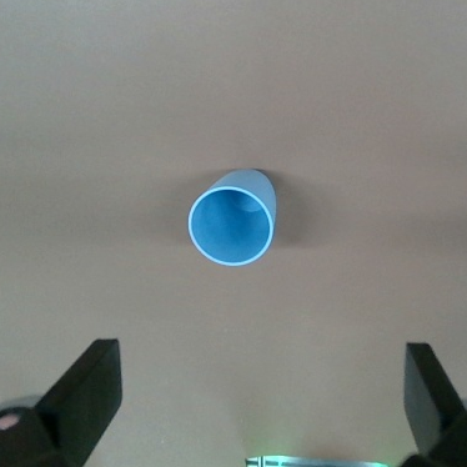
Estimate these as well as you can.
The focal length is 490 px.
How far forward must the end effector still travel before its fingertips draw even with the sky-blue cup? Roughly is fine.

~0.36 m

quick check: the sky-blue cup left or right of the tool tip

left

